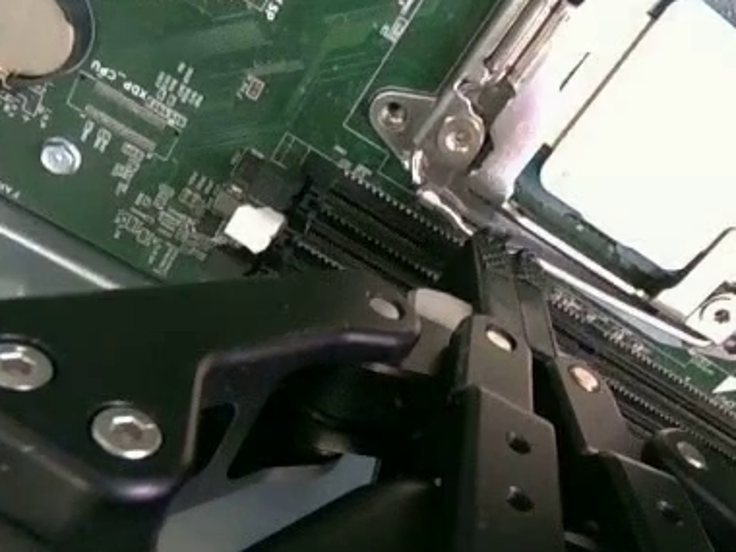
### So how far is the green board near (248, 39) from pixel (483, 415)?
about 92 mm

### I'd like the distance from the camera to the green board near (248, 39).
about 150 mm

### What is the Euclidean distance between pixel (425, 169) and pixel (483, 355)?
about 54 mm

### What's nearer the camera in this picture, pixel (483, 415) or pixel (287, 51)?
pixel (483, 415)

### Please report the distance between the lens and pixel (425, 169).
about 154 mm

### Estimate how far from the lens pixel (572, 479) is.
about 102 mm

### Which lies at the greater depth: pixel (483, 287) or pixel (483, 355)?
pixel (483, 287)

### How far from the camera would you say pixel (188, 407) is?
about 77 mm

